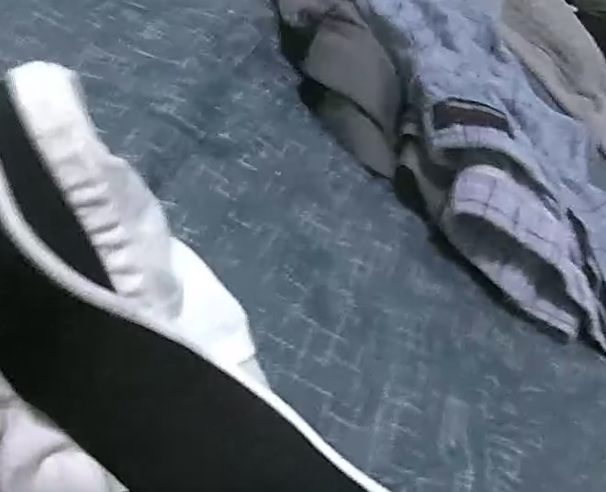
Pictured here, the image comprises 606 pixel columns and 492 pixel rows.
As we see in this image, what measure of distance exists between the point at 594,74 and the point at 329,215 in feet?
1.313

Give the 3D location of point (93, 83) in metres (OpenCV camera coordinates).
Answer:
(-0.076, -0.064, 0.196)

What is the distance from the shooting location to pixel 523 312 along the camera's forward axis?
25.1 centimetres

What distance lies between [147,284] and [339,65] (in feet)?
0.505

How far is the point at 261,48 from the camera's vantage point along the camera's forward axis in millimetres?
261

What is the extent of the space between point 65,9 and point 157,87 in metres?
0.060

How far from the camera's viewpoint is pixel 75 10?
21.7 cm

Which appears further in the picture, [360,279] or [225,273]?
[360,279]

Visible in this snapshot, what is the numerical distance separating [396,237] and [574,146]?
0.670 feet

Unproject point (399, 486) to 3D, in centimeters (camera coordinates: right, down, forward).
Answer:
(3.2, 7.4, 16.4)

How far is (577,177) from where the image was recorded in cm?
30.9

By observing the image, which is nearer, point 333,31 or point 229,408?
point 229,408

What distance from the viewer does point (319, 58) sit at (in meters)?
0.245

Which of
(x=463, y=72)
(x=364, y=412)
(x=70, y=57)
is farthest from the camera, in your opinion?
(x=463, y=72)

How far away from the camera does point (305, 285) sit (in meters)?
0.191

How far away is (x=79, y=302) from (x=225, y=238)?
3.01 inches

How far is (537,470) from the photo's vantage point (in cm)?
20.1

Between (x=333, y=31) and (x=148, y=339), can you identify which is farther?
(x=333, y=31)

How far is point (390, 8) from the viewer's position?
0.864 feet

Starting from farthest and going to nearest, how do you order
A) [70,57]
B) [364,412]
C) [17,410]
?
[70,57], [364,412], [17,410]

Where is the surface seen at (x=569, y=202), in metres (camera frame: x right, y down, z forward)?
(0.142, -0.029, 0.278)

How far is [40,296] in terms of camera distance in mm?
112

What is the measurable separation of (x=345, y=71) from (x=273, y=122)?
0.139 feet
